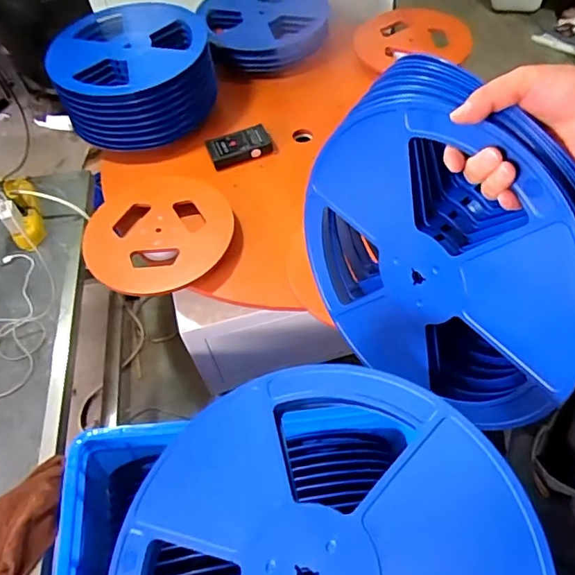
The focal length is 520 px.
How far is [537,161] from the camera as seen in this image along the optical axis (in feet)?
1.228

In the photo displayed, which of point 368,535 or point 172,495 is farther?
point 172,495

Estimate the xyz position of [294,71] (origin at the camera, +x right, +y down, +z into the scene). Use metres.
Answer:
(0.018, -0.526, 1.263)

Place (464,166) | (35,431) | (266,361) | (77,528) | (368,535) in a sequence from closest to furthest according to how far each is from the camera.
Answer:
1. (368,535)
2. (464,166)
3. (77,528)
4. (35,431)
5. (266,361)

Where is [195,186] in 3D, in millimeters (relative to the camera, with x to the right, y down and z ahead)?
(-184, -202, 1041)

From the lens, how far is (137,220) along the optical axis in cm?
99.6

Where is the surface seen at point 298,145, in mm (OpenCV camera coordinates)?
(25, -312, 1135)

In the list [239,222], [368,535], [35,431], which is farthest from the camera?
[239,222]

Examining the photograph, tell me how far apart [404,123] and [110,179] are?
76.8cm

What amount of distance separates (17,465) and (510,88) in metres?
0.865

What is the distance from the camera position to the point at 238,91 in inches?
48.84

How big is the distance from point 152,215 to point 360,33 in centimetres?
74.5

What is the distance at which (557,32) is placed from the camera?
6.844ft

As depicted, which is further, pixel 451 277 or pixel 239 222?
pixel 239 222

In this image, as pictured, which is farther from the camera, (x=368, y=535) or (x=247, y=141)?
(x=247, y=141)

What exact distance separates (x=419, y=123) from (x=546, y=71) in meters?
0.100

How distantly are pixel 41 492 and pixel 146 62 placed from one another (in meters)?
0.800

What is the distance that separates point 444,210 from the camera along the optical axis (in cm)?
49.5

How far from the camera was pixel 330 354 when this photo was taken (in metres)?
1.195

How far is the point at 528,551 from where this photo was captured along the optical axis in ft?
1.119

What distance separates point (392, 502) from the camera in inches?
14.79

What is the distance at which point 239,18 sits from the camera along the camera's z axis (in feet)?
4.161

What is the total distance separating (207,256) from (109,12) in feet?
2.164
